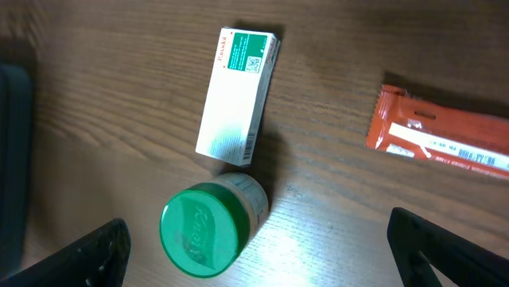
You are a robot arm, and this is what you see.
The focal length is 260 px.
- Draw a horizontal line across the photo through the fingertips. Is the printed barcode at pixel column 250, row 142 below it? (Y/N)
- N
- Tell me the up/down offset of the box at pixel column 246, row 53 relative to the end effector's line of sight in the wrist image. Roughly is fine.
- Up by 2 inches
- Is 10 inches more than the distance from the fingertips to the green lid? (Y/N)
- Y
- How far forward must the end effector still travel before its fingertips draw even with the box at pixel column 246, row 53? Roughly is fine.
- Approx. 7 inches
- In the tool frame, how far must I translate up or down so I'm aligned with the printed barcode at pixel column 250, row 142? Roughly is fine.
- Down by 1 inch
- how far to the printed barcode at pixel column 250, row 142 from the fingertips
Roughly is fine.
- Approx. 6 inches
